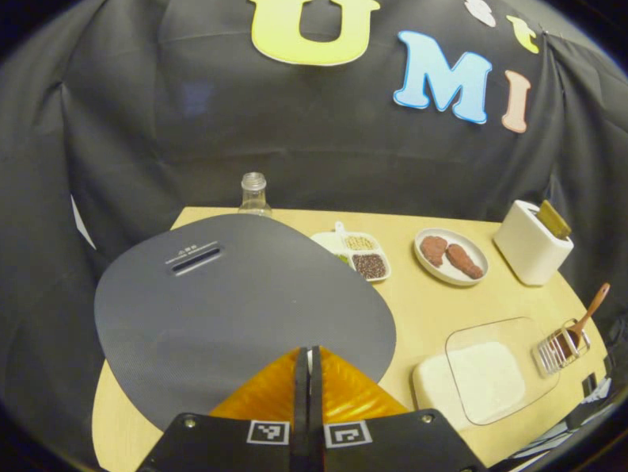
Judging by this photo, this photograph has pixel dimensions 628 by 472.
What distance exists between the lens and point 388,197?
80.1 cm

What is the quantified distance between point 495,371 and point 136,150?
3.322 feet

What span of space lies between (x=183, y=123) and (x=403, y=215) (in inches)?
30.49

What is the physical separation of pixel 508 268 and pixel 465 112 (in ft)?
1.86

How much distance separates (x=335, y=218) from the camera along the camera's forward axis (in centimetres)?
73.6

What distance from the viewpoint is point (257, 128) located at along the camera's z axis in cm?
59.1

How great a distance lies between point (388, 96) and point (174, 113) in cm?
57.2

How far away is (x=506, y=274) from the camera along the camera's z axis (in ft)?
1.88

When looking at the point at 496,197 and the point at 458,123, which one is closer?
the point at 458,123

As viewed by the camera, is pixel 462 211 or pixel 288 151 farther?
pixel 462 211

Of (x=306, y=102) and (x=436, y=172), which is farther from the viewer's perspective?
(x=436, y=172)

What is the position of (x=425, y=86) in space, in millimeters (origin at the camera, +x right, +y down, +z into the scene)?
(323, -491, 557)

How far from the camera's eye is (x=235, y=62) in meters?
0.46

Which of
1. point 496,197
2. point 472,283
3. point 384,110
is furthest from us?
point 496,197

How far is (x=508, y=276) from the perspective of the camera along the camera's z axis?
0.56 m

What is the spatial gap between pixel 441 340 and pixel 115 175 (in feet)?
3.14

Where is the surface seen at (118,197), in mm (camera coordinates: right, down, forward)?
(-616, -141, 616)

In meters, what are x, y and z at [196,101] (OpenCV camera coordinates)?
(-0.297, -0.390, 0.507)

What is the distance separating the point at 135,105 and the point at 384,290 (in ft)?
2.68

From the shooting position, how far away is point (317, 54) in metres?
0.48

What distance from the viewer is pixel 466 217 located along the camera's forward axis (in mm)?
904

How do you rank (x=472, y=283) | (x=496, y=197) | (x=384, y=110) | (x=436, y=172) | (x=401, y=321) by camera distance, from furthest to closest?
(x=496, y=197), (x=436, y=172), (x=384, y=110), (x=472, y=283), (x=401, y=321)

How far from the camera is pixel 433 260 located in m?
0.57
